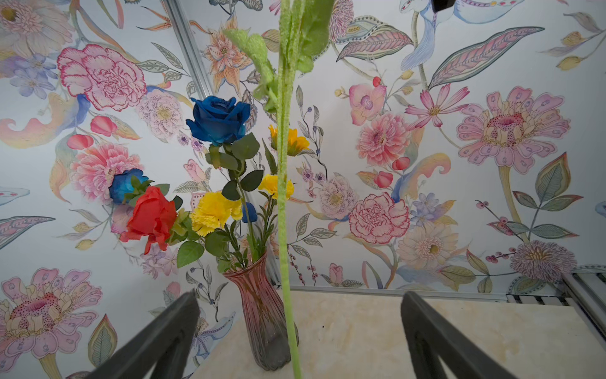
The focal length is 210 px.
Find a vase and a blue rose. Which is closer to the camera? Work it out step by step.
Vase: pixel (262, 302), depth ≈ 42.9 cm
Blue rose: pixel (217, 127), depth ≈ 23.4 cm
Depths: 23.4 < 42.9
Closer: blue rose
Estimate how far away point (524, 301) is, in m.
0.401
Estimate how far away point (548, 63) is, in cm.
34.9
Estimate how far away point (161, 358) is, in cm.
8.0
